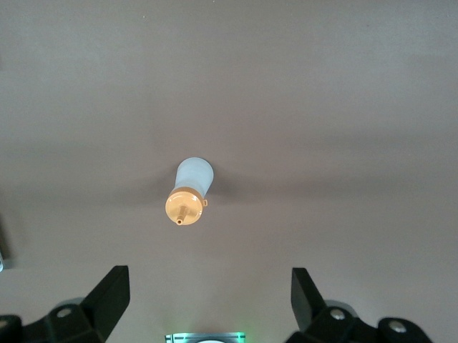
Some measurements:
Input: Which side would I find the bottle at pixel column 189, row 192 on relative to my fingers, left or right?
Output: Left
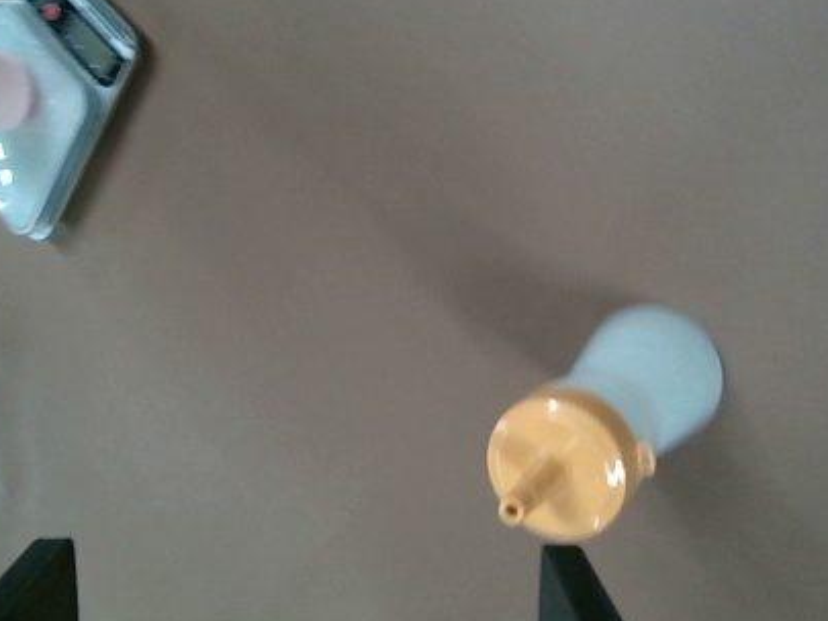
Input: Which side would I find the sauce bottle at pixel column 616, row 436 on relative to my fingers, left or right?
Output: Right
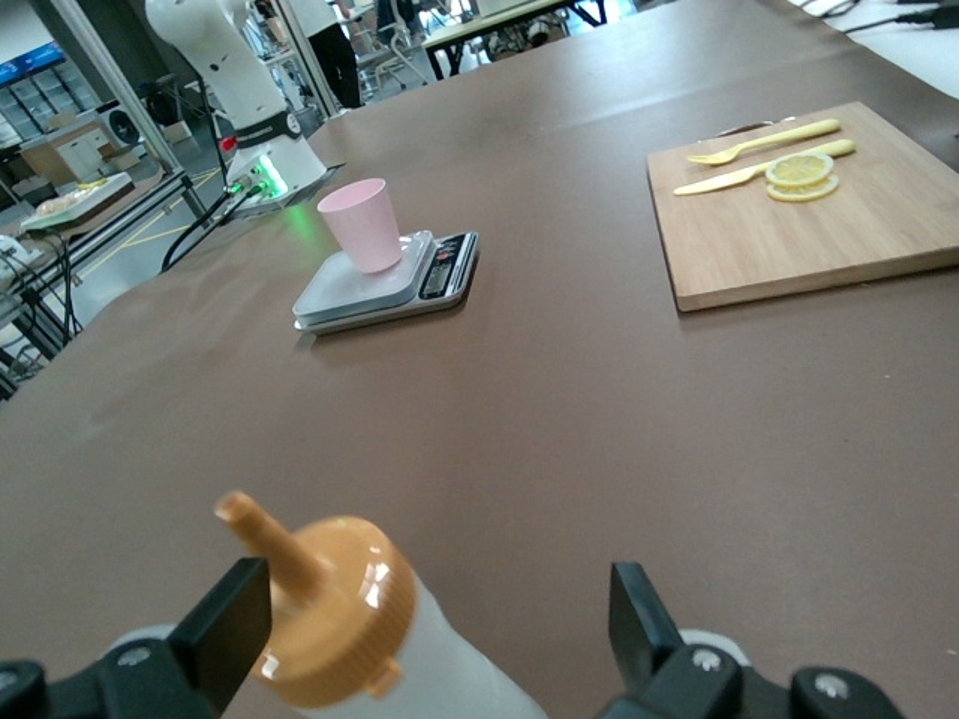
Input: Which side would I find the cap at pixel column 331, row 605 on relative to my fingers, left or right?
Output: Left
